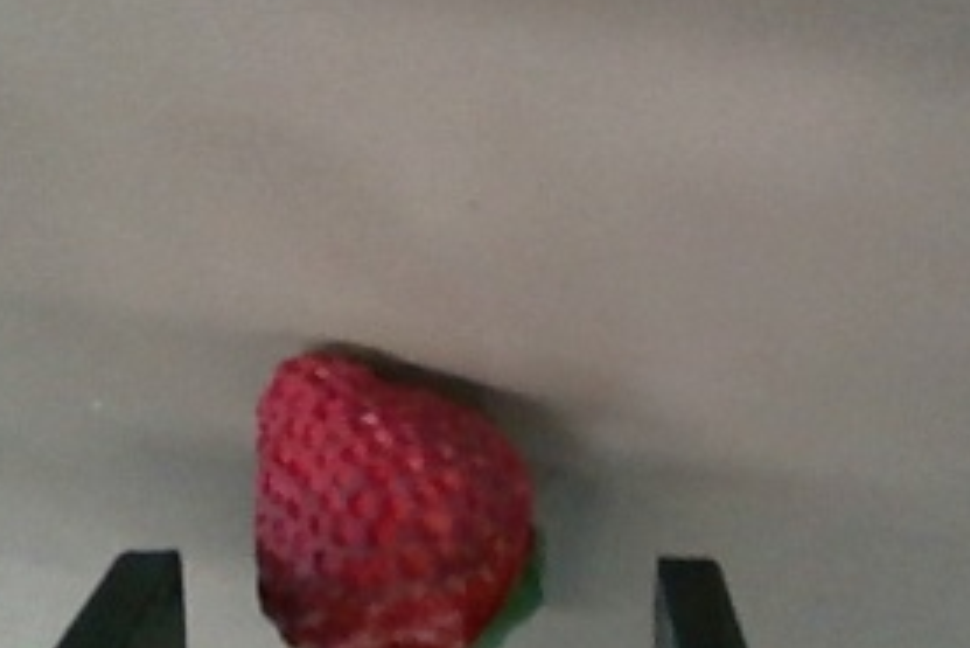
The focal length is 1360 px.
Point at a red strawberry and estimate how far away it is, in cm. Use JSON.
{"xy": [393, 492], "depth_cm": 14.4}
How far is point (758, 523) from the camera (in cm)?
16.7
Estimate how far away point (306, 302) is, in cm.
16.0
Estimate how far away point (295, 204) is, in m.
0.15
